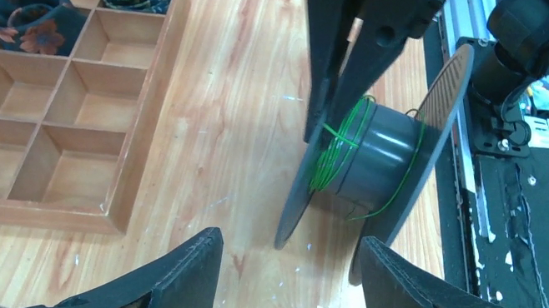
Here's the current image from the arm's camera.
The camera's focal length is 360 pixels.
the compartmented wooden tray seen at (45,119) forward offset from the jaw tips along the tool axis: 191 millimeters
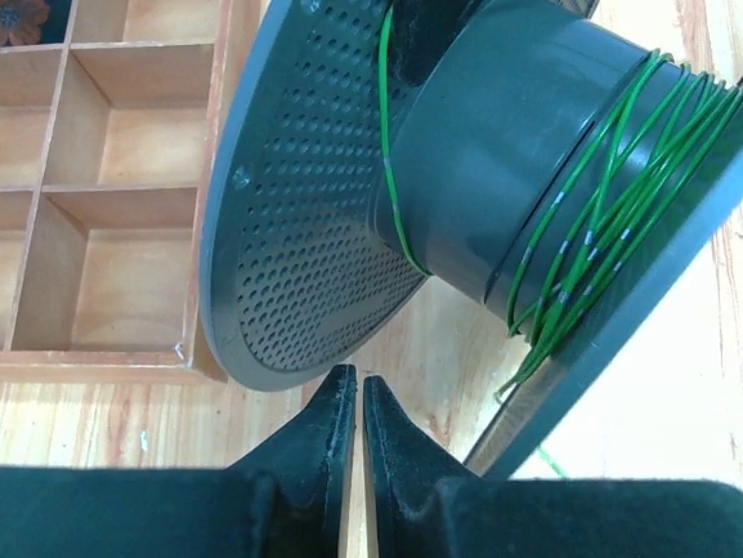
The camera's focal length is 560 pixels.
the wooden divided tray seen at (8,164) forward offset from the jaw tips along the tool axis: 197 millimeters
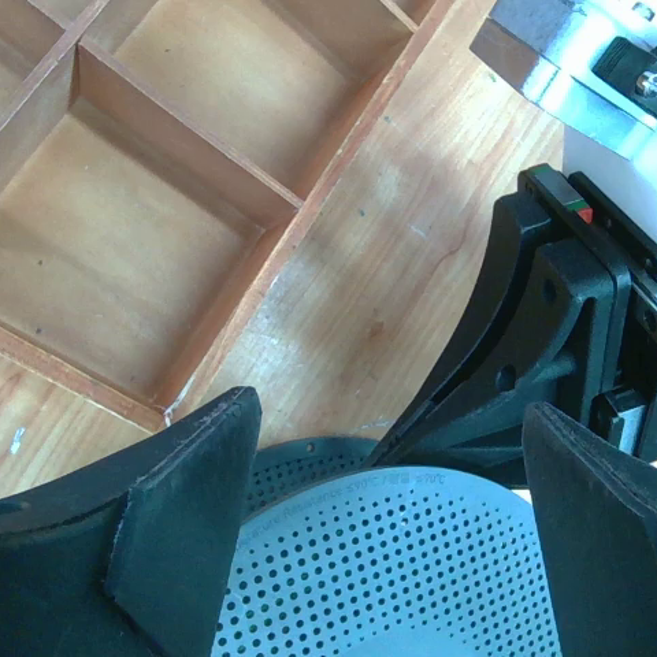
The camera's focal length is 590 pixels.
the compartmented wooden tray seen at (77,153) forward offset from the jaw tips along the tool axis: 100 millimeters
